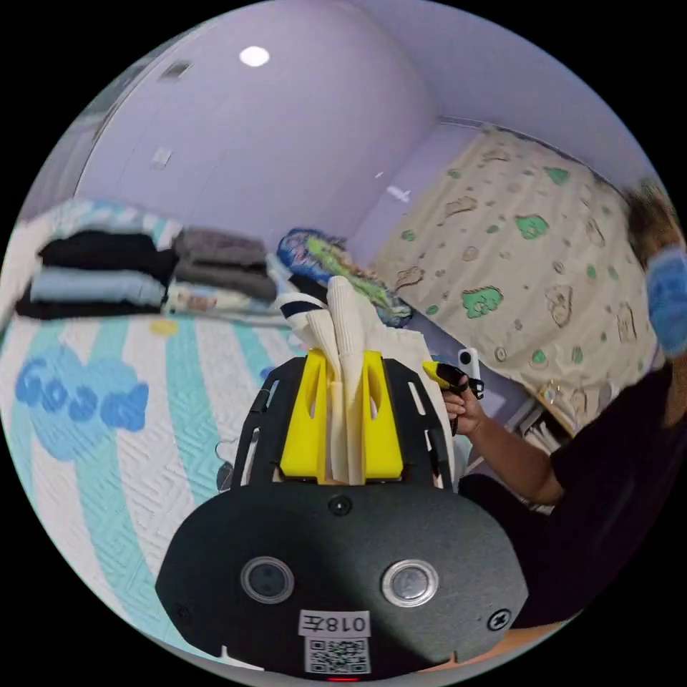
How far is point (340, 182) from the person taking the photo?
1393 mm

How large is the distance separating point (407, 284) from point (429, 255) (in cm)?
27.9

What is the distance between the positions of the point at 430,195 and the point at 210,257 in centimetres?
173.3

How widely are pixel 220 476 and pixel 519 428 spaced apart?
1.223 meters

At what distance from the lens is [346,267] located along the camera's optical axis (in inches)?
50.03

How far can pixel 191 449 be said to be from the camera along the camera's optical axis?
0.187 meters

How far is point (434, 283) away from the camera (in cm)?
127.1

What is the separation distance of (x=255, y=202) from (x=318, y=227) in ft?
2.011

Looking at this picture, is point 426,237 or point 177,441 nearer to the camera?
point 177,441

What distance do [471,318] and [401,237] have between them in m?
0.847

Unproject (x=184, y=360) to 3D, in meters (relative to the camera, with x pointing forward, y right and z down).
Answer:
(0.283, -0.283, 0.018)

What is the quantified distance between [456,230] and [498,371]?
1.019m

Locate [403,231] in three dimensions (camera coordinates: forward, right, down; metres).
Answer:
(1.436, 0.461, -0.958)

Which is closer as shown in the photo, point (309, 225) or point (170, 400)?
point (170, 400)

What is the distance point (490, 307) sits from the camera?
3.482 feet

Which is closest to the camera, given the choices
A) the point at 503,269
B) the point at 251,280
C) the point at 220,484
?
the point at 220,484

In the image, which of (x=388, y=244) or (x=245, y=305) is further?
(x=388, y=244)

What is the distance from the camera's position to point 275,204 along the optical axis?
4.102 ft

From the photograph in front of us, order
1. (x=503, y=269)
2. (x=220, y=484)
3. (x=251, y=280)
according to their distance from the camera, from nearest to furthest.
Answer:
1. (x=220, y=484)
2. (x=251, y=280)
3. (x=503, y=269)

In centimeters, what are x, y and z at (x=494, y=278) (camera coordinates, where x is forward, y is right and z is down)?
(104.1, 94.8, -45.9)

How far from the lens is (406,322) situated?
1.479 m

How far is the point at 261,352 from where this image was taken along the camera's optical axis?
436mm

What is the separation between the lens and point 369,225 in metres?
1.722
